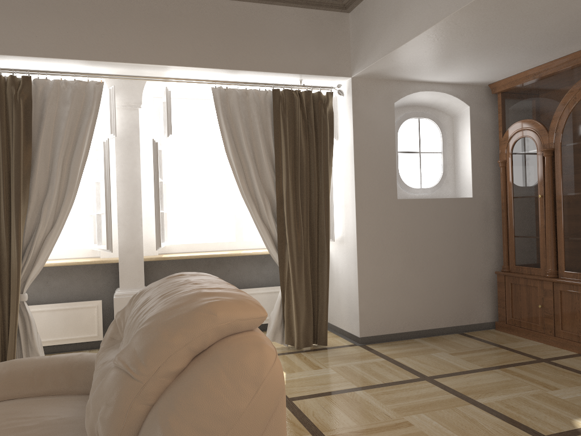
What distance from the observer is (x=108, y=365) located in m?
1.68

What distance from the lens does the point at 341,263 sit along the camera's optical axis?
4.65m

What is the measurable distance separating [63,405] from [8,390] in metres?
0.28

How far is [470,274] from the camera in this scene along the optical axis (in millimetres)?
4705

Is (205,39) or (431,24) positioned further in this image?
(205,39)

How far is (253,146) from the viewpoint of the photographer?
168 inches

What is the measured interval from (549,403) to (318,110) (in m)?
2.77

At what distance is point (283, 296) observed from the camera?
4261 mm

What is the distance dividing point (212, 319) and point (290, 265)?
9.22 ft

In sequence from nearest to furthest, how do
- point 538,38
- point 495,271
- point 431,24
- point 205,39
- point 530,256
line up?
point 431,24 → point 538,38 → point 205,39 → point 530,256 → point 495,271

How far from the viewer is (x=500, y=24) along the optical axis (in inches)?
126

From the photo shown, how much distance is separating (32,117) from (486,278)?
4101 mm

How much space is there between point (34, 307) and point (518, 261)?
13.9ft

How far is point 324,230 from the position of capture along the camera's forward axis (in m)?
4.31

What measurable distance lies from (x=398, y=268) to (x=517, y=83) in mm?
1928

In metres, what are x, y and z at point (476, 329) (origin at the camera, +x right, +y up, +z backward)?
(1.74, -1.05, -4.72)

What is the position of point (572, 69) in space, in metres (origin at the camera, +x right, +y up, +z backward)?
(2.19, 1.15, -3.91)

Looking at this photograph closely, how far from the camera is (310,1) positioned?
13.5ft

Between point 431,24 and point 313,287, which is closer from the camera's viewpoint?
point 431,24

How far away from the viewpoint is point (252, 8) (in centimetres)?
406

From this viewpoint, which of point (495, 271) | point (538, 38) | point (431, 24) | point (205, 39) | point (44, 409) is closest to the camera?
point (44, 409)

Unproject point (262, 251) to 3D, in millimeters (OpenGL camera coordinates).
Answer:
(-265, -319, -4748)

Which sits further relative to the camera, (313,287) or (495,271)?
(495,271)
